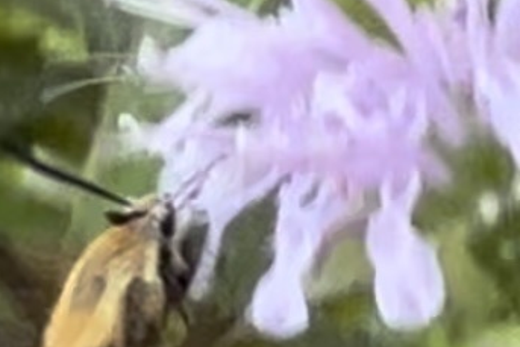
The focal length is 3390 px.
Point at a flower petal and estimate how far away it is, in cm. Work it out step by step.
Pixel: (404, 267)
Edges: (387, 199), (417, 328)
Size in pixels = sqrt((417 - 387)^2 + (328 - 199)^2) = 132 px
Physical size ≈ 1.1 cm
Depth = focal length * physical size / size in pixels = 3390 * 1.1 / 132 = 28.3 cm
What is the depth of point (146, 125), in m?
0.317
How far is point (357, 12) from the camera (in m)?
0.304
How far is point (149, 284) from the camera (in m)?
0.309
